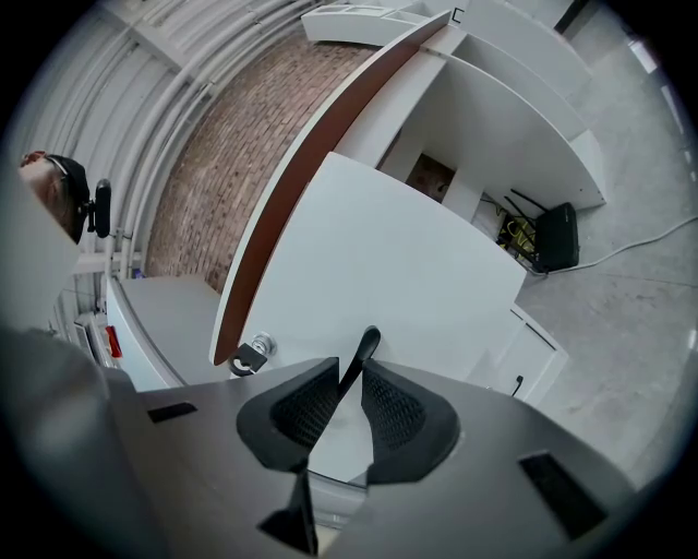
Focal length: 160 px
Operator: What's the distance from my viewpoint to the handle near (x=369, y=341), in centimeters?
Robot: around 10.5 centimeters
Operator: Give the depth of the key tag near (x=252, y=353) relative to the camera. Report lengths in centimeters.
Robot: around 9.8 centimeters
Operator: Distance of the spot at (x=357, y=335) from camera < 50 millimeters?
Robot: no
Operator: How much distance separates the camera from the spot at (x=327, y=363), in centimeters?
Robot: around 9.7 centimeters
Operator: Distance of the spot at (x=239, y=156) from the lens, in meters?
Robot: around 0.786 meters
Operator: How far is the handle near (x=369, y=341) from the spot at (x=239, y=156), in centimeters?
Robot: around 127.5 centimeters
